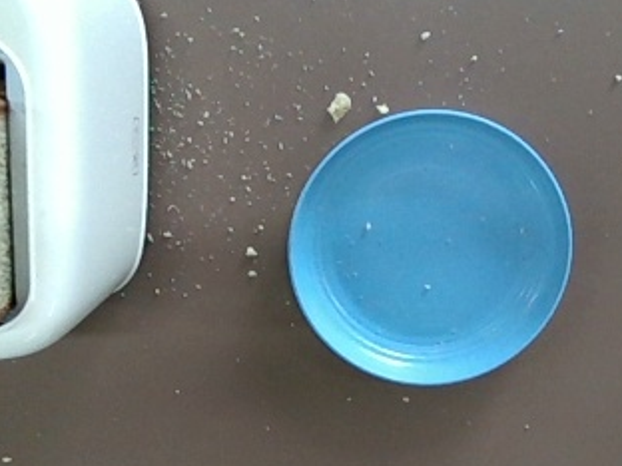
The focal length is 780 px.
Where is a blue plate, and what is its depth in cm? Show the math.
Position in the image: (431, 247)
Edges: (290, 246), (571, 246)
Span in pixels = 571 - 290 = 281 px
True span ~ 19.6 cm
Depth = focal length * true span / span in pixels = 780 * 19.6 / 281 = 54.4 cm
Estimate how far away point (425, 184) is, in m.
0.55
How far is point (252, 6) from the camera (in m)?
0.52
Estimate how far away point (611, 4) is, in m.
0.52
